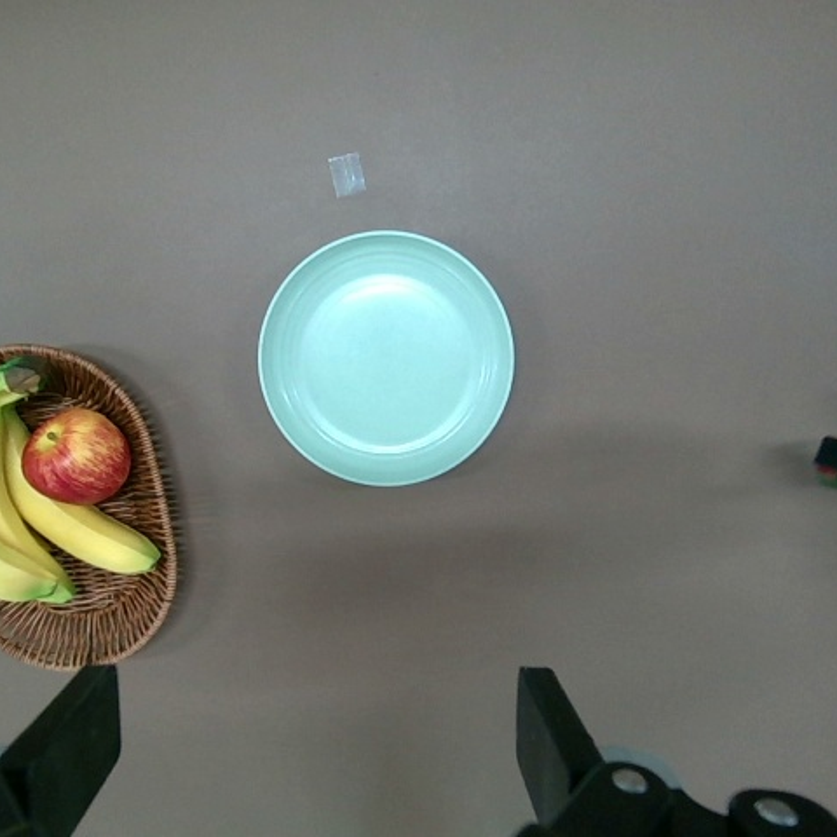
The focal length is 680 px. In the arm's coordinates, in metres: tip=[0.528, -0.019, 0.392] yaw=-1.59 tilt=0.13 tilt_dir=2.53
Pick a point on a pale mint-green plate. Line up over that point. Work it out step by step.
Pale mint-green plate: at (386, 335)
Where the gripper would land: (384, 409)
Error right in the picture: about 0.002 m
Error up in the picture: about 0.059 m
Picture right, in the arm's axes = (cos(yaw), sin(yaw)) = (cos(-1.59), sin(-1.59)) = (-0.019, -1.000)
Picture up, in the arm's axes = (-sin(yaw), cos(yaw)) = (1.000, -0.019)
Move = error right * picture right + error up * picture up = 0.002 * (-0.019, -1.000) + 0.059 * (1.000, -0.019) = (0.059, -0.003) m
New position = tip + move = (0.528, -0.019) + (0.059, -0.003) = (0.587, -0.022) m
Length of the move = sqrt(0.059^2 + (-0.003)^2) = 0.059 m
Lined up before the move (within 0.02 m)? 0.059 >= 0.02, so no
